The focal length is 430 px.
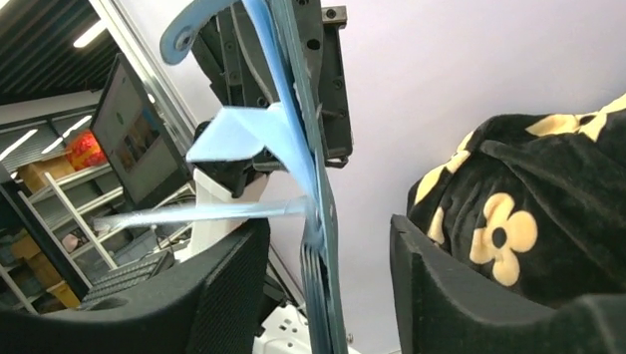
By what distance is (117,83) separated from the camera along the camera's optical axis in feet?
2.19

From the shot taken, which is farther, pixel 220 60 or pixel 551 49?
pixel 551 49

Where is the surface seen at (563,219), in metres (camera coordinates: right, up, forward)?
(0.282, -0.048, 0.460)

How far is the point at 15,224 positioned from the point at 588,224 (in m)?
4.82

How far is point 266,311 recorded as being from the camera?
0.52 meters

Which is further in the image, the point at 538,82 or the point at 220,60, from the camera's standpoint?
the point at 538,82

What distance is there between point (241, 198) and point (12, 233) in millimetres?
4691

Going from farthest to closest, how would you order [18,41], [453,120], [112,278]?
[18,41] > [112,278] > [453,120]

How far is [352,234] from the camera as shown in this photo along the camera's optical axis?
29.90 inches

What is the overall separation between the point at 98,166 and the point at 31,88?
0.92 metres

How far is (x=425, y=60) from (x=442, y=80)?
3.9 centimetres

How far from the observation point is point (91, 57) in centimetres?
433.7

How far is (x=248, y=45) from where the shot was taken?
9.49 inches

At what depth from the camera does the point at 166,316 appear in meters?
0.07

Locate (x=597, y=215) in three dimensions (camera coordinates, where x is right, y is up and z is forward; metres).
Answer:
(0.308, -0.042, 0.439)

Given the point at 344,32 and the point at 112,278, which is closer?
the point at 344,32

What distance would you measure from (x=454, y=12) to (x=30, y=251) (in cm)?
470.1

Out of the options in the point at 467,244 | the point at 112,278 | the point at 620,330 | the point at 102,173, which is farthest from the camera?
the point at 102,173

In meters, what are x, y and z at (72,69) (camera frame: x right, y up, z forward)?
(-2.336, 1.053, 4.331)

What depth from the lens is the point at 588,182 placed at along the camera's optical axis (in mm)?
452

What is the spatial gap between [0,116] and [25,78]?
45.5 cm

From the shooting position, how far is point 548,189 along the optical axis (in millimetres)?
482

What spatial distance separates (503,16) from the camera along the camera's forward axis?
22.56 inches
